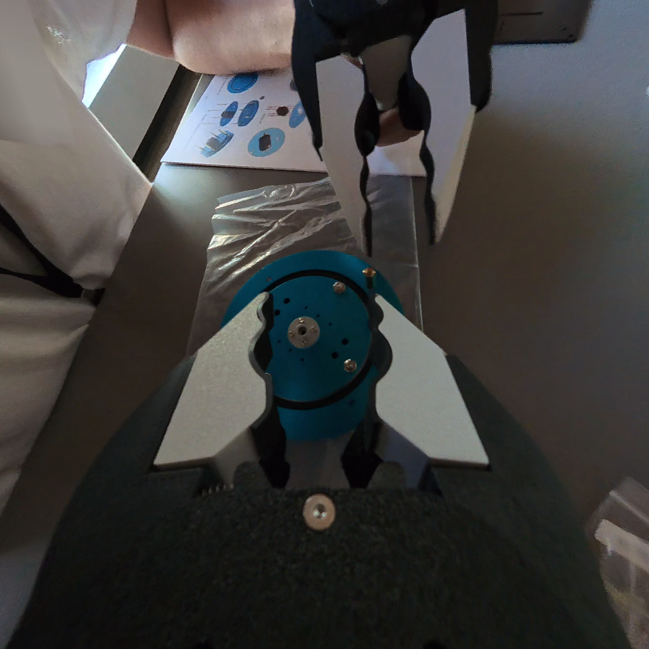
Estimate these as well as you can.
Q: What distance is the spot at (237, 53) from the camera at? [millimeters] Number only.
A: 297
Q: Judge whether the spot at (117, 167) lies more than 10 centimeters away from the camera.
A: yes
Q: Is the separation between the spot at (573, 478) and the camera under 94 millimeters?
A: no
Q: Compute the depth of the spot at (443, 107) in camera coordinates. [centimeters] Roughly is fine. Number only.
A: 13
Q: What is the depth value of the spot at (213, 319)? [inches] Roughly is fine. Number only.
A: 9
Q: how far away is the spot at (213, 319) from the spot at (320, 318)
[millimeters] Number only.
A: 99
